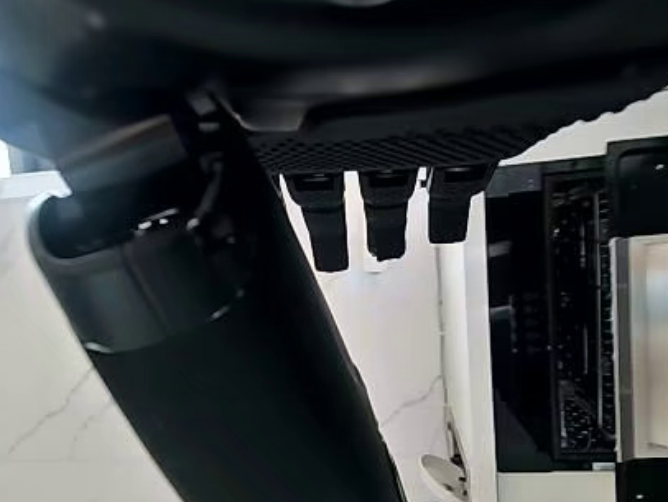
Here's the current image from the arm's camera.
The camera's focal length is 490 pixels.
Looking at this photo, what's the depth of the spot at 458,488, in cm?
92.4
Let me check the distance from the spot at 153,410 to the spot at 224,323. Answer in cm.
1.7
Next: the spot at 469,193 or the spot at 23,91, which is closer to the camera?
spot at 23,91
